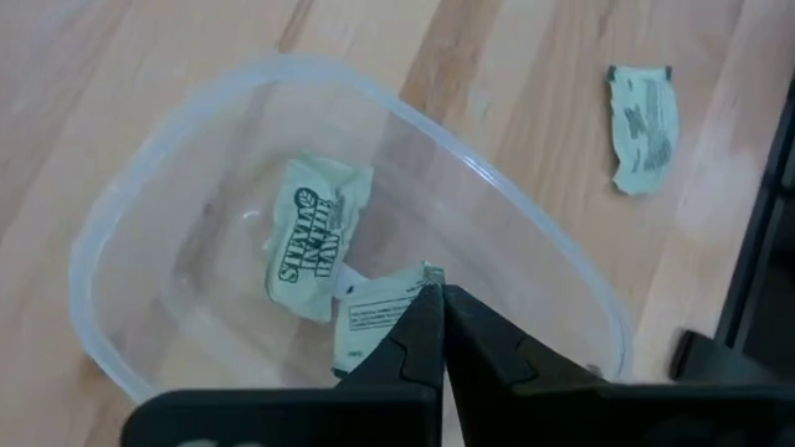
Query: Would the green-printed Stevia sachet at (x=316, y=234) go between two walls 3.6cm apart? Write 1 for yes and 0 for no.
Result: 1
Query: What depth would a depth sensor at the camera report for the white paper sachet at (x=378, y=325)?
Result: Maybe 11.9cm.
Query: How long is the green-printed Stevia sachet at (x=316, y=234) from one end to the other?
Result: Probably 5.4cm.
